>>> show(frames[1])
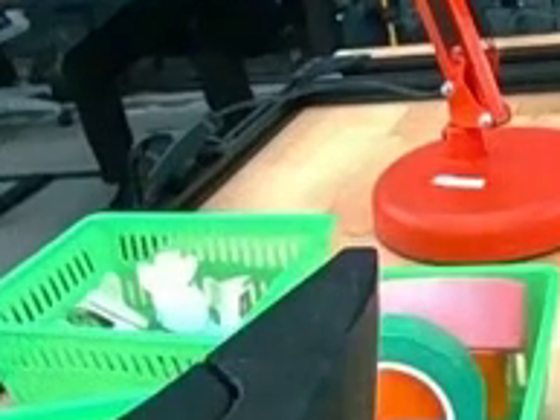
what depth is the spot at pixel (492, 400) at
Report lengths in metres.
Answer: 0.3 metres
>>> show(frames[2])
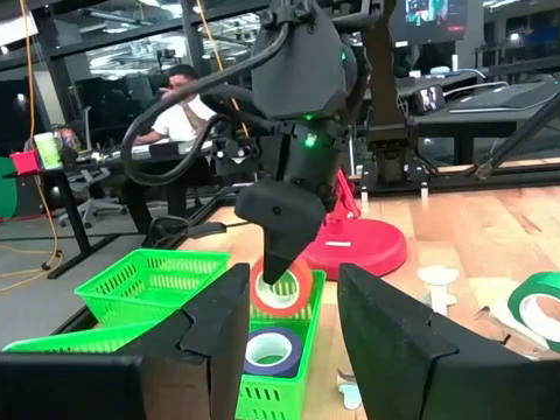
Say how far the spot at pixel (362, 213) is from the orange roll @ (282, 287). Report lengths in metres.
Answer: 0.4 metres
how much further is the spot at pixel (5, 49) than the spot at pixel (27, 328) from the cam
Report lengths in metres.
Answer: 1.4 metres
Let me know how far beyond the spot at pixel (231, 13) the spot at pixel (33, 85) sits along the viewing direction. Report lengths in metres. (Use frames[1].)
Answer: 1.8 metres
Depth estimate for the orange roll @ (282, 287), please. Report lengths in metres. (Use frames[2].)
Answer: 0.4 metres
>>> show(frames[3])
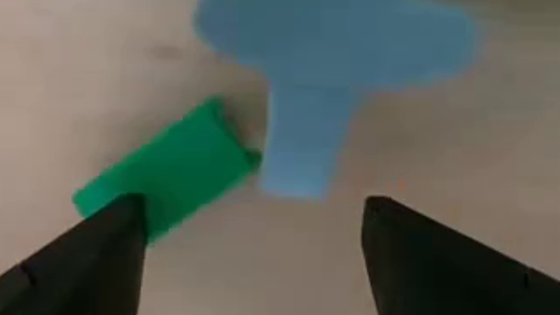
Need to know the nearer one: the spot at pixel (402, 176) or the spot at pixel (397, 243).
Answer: The spot at pixel (397, 243)
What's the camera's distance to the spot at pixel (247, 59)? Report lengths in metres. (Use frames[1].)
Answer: 2.2 metres
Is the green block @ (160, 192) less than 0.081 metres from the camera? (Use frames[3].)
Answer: No
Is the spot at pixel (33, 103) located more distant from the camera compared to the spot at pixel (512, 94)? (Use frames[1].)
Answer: Yes
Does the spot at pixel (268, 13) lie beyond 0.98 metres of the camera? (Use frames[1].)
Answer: Yes
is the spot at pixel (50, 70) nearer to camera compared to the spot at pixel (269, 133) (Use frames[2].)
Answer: No
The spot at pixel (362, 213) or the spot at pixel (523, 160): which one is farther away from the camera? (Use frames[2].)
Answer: The spot at pixel (523, 160)
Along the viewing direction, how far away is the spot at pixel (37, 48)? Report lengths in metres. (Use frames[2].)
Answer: 3.6 metres
